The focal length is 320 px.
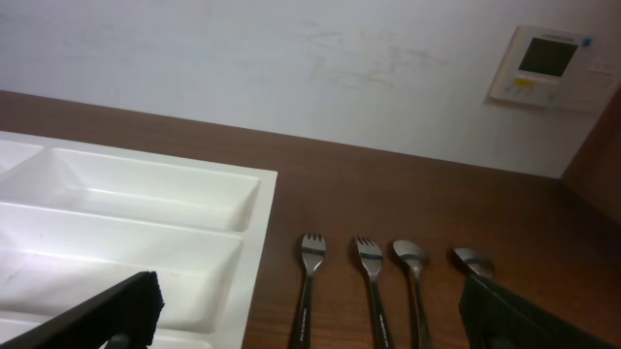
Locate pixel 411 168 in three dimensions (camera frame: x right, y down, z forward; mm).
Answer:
(200, -10, 605)

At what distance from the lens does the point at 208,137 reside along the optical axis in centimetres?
57.7

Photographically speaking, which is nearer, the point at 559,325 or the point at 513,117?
the point at 559,325

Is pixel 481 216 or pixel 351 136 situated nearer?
pixel 481 216

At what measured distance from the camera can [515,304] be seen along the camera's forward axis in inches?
2.82

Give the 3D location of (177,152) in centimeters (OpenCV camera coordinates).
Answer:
(-21.1, -3.3, 50.7)

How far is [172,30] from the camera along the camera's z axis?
543 millimetres

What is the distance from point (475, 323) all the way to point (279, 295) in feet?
0.78

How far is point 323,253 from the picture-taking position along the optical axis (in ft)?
1.14

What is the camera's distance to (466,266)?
0.36 meters

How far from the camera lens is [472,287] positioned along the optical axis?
0.09 meters

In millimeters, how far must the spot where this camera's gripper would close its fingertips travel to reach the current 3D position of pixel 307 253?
254

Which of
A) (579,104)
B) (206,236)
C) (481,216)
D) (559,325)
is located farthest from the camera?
(579,104)

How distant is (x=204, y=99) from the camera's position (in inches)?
23.81

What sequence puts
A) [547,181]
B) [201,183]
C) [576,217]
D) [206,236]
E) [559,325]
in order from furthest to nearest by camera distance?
[547,181] → [576,217] → [201,183] → [206,236] → [559,325]

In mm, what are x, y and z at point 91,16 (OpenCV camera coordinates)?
(-369, -267, 532)

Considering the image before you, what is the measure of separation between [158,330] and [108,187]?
0.765 ft

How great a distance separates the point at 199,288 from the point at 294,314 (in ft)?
0.30

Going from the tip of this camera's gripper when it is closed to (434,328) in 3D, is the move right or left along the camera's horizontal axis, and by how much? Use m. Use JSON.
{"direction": "right", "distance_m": 0.120}

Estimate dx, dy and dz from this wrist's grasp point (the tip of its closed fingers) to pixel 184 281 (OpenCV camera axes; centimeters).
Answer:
(-11.6, 6.7, 20.0)

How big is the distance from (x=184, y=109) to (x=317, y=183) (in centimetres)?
31.6

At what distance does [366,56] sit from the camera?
0.56 metres

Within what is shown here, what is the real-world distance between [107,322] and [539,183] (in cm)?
77.3

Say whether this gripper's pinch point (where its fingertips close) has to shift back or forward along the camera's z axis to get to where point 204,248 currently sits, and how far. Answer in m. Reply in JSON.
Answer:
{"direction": "forward", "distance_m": 0.205}

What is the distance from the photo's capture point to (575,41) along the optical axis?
1.764ft

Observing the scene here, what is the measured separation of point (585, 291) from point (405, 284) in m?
0.23

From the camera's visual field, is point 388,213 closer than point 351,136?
Yes
